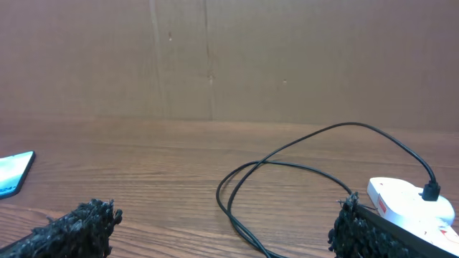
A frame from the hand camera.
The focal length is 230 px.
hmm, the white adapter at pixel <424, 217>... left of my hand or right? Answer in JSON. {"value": "right"}
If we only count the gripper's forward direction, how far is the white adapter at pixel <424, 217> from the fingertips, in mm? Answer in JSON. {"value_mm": 119}
